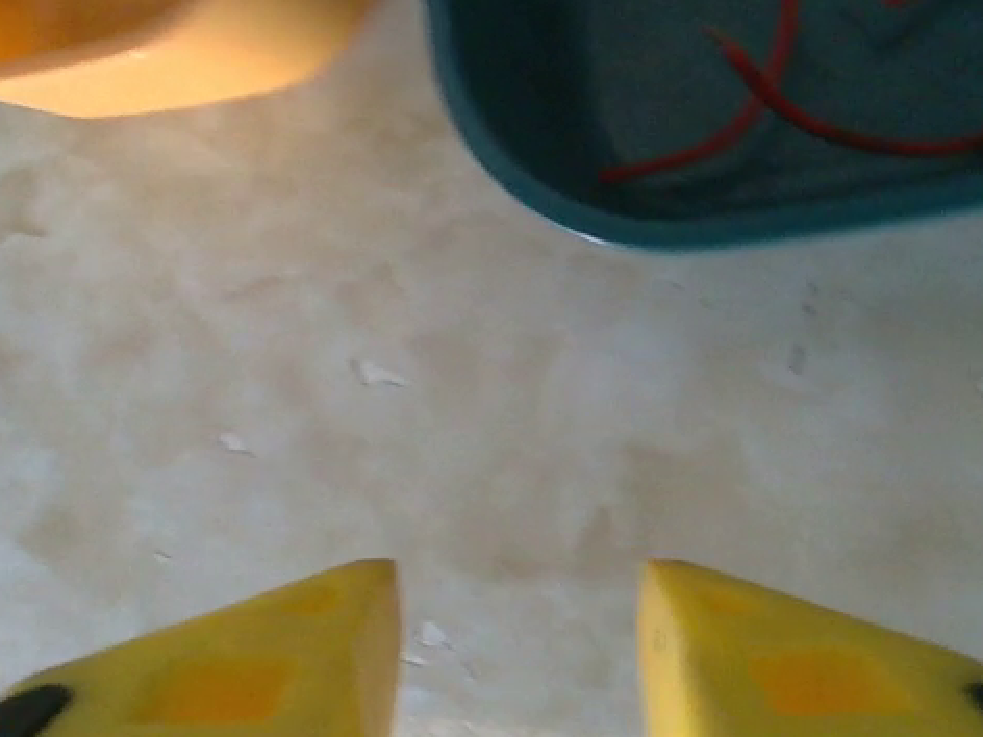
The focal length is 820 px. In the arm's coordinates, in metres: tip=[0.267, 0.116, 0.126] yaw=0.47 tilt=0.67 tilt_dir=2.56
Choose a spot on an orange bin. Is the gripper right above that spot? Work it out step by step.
Orange bin: pixel (119, 1)
Spot straight below the gripper: (688, 489)
Error right in the picture ~ -0.181 m
Error up in the picture ~ 0.153 m
Picture right, in the arm's axes = (cos(yaw), sin(yaw)) = (cos(0.47), sin(0.47)) = (0.892, 0.453)
Picture up, in the arm's axes = (-sin(yaw), cos(yaw)) = (-0.453, 0.892)
Move = error right * picture right + error up * picture up = -0.181 * (0.892, 0.453) + 0.153 * (-0.453, 0.892) = (-0.231, 0.054) m
Target = tip + move = (0.267, 0.116) + (-0.231, 0.054) = (0.036, 0.170) m
Distance to move = sqrt((-0.231)**2 + 0.054**2) = 0.237 m
Lined up (within 0.02 m)? 0.237 >= 0.02, so no
